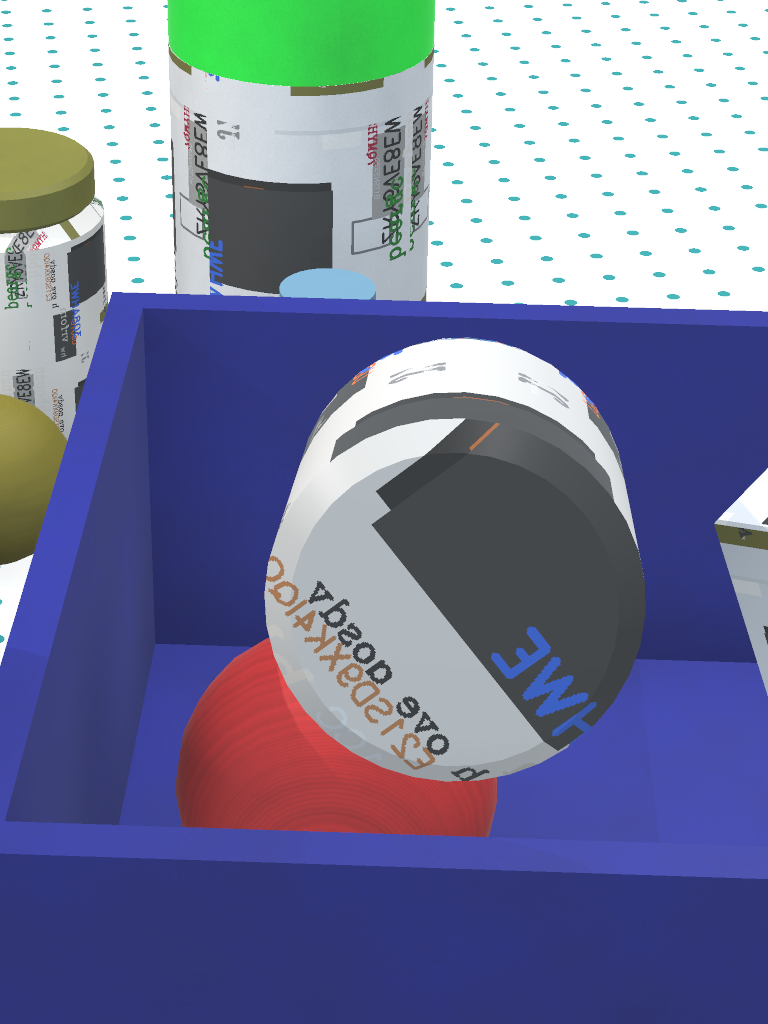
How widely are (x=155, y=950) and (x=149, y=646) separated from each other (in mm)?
253

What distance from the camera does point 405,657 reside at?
19.95 inches

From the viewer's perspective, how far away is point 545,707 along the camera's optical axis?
0.508 metres

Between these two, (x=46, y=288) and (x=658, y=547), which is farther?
(x=46, y=288)

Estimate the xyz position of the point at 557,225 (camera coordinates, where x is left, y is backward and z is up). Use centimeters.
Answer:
(-7.7, -103.7, 12.6)

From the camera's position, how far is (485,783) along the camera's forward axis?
1.953ft

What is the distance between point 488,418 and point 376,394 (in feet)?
0.156

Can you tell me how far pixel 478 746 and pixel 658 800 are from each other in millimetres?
178

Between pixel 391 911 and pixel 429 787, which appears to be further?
pixel 429 787

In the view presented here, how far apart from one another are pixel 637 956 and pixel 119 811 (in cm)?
22.6

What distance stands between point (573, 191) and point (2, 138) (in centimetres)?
32.4

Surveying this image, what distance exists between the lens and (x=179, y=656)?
2.412ft

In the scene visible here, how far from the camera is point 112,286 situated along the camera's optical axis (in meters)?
0.974

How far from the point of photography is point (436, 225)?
1.034 m

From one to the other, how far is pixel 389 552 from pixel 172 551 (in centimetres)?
23.3

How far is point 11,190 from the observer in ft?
2.603

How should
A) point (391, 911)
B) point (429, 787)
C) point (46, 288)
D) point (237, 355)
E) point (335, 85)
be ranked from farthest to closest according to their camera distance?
1. point (46, 288)
2. point (335, 85)
3. point (237, 355)
4. point (429, 787)
5. point (391, 911)

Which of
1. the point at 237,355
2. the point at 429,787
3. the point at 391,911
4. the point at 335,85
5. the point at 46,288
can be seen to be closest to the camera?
the point at 391,911

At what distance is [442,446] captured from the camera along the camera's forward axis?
0.495m

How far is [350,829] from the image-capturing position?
574 mm

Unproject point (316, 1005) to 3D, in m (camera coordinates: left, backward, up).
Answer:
(0.014, -0.485, -0.102)

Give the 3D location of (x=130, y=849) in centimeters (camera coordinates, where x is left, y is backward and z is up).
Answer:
(5.1, -46.9, -6.7)
